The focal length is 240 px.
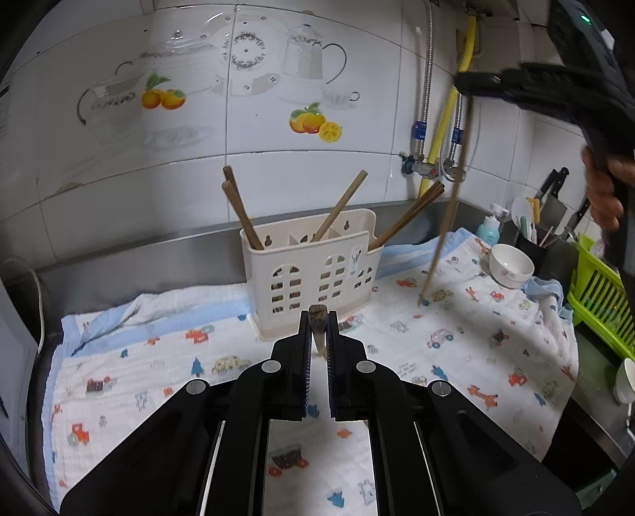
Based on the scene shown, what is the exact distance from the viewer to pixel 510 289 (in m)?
0.445

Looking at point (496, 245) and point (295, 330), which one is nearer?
point (295, 330)

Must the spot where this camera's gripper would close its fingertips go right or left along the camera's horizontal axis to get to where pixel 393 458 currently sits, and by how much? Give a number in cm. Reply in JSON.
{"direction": "right", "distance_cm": 1.8}

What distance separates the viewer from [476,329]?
34.3 cm

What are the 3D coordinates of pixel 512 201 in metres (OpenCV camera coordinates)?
(0.543, -0.157, 0.521)

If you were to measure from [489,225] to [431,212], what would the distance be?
16.7cm

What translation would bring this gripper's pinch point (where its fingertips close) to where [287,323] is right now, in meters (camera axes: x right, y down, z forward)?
(-0.042, 0.054, 0.185)

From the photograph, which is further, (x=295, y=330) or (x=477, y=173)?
(x=477, y=173)

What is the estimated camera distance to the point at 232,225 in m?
0.361

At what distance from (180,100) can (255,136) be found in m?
0.129

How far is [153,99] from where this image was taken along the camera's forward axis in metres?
0.219

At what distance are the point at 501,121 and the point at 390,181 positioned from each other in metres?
0.405

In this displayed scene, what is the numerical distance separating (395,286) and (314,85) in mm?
381

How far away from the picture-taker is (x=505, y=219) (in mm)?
521

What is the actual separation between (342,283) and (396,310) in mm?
123

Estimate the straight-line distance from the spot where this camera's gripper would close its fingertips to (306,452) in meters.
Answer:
0.169

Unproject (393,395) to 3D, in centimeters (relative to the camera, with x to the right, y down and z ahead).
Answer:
(2.3, 4.3, 6.4)

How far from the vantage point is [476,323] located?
35.4 cm

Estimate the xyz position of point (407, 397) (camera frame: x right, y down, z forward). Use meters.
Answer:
(0.028, 0.045, 0.066)

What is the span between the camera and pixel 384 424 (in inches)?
2.11

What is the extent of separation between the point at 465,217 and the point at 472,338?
43.8 centimetres

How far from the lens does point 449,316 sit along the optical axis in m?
0.369

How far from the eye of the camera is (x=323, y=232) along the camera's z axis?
0.867 ft

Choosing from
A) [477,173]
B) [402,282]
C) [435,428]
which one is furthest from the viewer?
[477,173]

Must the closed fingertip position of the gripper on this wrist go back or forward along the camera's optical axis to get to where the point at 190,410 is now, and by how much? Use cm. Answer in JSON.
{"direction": "back", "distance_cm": 7.6}

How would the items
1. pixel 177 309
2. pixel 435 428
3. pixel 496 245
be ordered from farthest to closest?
pixel 496 245, pixel 177 309, pixel 435 428

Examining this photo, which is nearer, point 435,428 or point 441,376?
point 435,428
